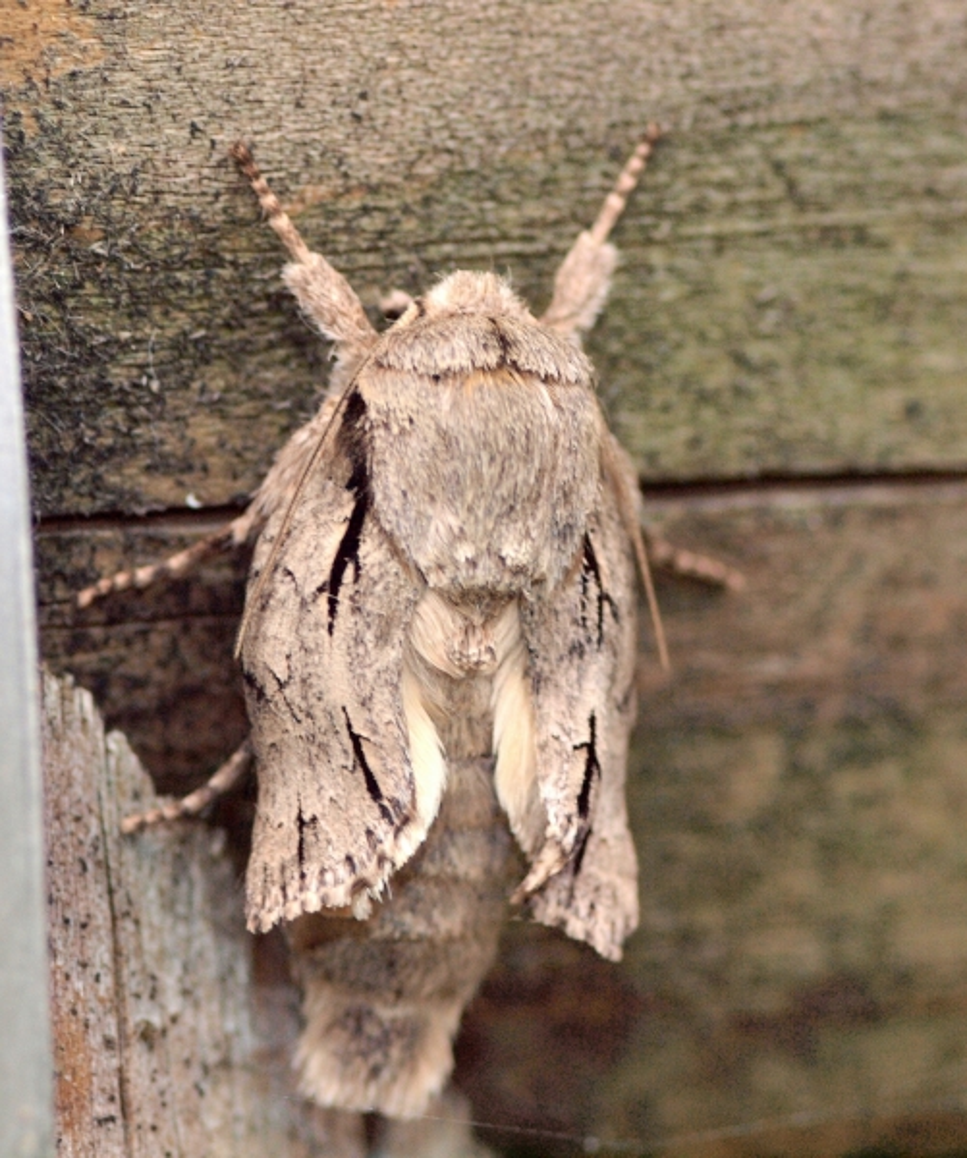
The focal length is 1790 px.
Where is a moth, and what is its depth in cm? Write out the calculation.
Pixel: (435, 661)
Edges: (396, 1116), (473, 275)
Apparent size = √((473 − 396)² + (1116 − 275)²) = 845 px
Real size ≈ 3.8 cm
Distance from the camera = focal length × real size ÷ apparent size = 1790 × 3.8 ÷ 845 = 8.0 cm
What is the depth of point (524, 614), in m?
0.081
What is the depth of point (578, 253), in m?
0.089
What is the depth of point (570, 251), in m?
0.091
